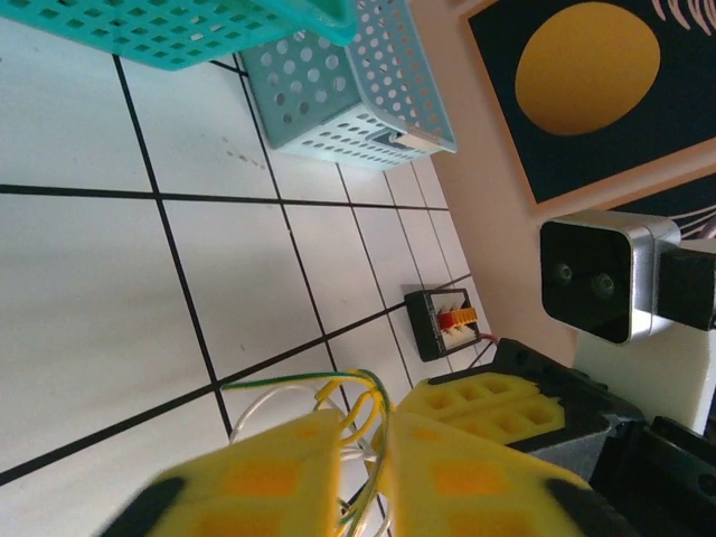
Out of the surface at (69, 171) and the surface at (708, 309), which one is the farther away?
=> surface at (69, 171)
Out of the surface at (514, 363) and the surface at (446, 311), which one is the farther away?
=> surface at (446, 311)
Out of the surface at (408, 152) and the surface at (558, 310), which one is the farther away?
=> surface at (408, 152)
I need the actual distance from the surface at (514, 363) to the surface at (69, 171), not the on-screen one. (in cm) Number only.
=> 20.9
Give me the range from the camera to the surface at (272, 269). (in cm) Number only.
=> 28.1
